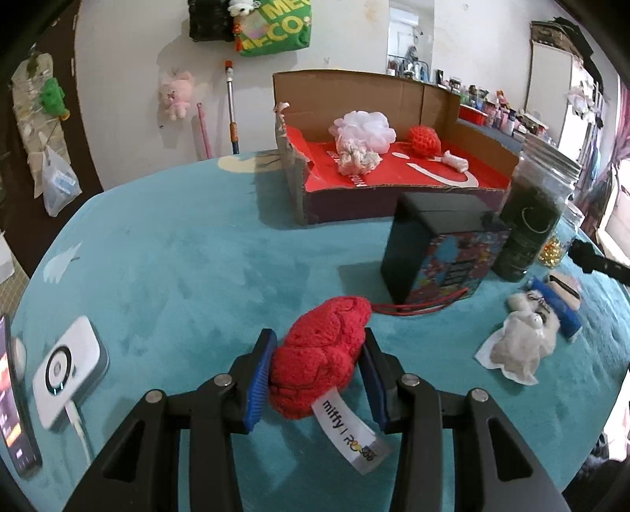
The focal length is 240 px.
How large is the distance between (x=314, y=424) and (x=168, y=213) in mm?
260

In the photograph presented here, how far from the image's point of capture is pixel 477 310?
14.8 centimetres

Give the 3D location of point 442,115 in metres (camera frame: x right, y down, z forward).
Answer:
(0.264, -0.328, 0.370)

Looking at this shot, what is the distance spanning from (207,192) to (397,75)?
52.36 inches

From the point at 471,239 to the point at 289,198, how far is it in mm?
189

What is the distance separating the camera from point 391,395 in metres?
0.071

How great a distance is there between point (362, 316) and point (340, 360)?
0.090ft

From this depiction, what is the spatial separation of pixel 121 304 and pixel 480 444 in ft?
0.744

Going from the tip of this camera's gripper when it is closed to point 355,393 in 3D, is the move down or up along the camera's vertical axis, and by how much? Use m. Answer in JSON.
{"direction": "down", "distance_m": 0.027}

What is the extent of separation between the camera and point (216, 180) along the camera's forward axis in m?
0.293

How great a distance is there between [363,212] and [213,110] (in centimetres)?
118.8

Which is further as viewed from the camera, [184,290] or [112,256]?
[112,256]

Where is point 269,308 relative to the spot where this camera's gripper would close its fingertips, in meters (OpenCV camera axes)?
(-0.028, -0.012, 0.019)

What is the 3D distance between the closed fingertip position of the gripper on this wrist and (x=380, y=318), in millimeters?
44

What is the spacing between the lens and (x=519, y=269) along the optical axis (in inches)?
6.19

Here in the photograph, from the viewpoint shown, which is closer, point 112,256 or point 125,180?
point 112,256

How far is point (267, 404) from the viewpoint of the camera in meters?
0.107

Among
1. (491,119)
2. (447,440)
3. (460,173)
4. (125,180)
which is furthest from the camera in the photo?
(125,180)

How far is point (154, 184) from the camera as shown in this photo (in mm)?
306

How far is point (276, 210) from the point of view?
231 millimetres

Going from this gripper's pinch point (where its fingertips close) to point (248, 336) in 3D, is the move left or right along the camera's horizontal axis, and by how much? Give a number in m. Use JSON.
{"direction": "left", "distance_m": 0.039}

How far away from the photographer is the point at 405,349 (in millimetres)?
130

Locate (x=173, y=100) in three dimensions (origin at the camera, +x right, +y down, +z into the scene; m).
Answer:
(-0.662, -0.808, 0.767)

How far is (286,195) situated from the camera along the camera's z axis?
25.5 cm

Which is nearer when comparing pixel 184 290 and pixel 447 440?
pixel 447 440

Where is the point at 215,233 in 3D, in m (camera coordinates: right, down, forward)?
(-0.091, -0.037, 0.206)

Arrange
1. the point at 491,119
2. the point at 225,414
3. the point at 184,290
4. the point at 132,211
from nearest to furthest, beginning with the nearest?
1. the point at 225,414
2. the point at 184,290
3. the point at 132,211
4. the point at 491,119
